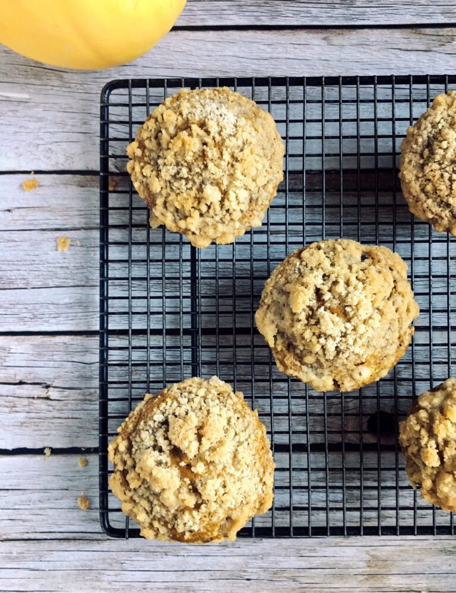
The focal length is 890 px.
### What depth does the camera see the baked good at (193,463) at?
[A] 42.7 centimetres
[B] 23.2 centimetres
A

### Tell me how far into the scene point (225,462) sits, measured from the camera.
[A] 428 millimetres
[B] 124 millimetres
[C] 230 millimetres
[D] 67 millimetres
A

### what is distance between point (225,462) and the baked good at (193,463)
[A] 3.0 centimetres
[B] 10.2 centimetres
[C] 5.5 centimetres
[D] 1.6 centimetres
D

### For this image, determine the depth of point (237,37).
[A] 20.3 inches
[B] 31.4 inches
A

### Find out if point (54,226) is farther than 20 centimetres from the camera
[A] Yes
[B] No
A

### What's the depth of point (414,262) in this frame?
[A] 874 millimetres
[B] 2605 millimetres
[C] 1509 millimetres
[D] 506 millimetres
D

